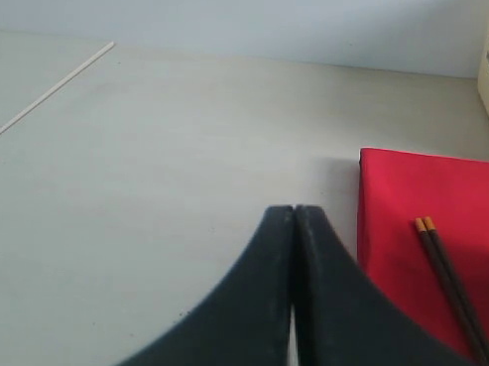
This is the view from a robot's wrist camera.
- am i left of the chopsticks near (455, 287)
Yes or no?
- Yes.
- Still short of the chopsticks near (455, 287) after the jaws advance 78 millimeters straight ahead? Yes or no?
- Yes.
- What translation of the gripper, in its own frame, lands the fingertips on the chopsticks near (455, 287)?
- Right: 103 millimeters, down: 147 millimeters, forward: 158 millimeters.
